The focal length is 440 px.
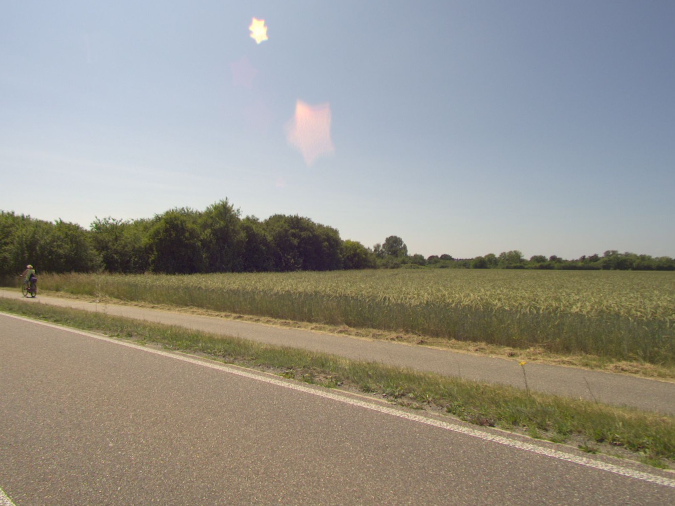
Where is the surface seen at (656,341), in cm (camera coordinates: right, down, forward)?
(616, 166, 923)

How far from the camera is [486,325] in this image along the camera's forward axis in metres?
11.2

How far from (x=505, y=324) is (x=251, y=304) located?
877 centimetres

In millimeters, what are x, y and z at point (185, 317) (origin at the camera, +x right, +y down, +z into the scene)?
(-5404, 2220, 15359)

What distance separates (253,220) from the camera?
5176cm

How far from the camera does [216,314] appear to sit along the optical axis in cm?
1586

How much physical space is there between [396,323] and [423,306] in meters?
0.88

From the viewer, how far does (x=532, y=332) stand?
36.0 feet

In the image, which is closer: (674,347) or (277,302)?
(674,347)

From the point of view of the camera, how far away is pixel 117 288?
21.9 meters

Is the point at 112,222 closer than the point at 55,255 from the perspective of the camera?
No

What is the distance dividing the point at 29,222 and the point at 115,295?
740 inches

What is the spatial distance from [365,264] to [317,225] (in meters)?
11.4

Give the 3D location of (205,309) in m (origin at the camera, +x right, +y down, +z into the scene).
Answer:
(-5.26, 2.19, 17.29)

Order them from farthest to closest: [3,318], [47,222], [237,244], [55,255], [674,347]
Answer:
[237,244]
[47,222]
[55,255]
[3,318]
[674,347]

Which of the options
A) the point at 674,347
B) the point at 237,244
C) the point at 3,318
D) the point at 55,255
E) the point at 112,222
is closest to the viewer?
the point at 674,347

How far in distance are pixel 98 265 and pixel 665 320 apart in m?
36.1

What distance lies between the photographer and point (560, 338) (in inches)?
404

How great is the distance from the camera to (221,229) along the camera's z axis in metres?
42.2

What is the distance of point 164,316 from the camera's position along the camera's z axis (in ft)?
50.5

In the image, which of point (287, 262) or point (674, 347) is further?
point (287, 262)

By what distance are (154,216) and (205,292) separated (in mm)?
35577

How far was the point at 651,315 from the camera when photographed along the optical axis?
9.33 metres
